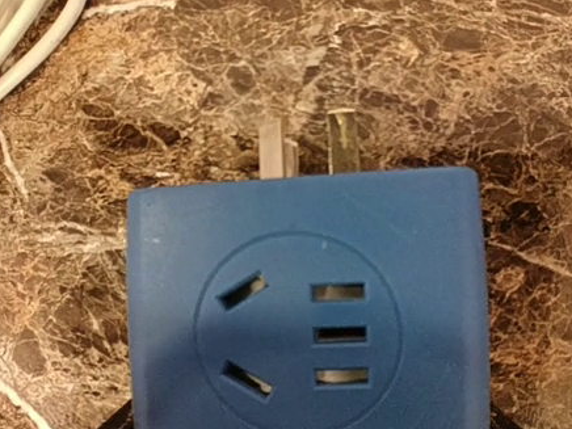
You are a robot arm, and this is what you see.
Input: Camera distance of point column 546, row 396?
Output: 0.107 m
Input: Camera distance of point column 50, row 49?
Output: 0.149 m
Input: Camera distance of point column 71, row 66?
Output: 0.151 m
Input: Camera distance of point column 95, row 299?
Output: 0.136 m
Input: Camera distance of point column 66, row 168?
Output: 0.145 m
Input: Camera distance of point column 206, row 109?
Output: 0.137 m
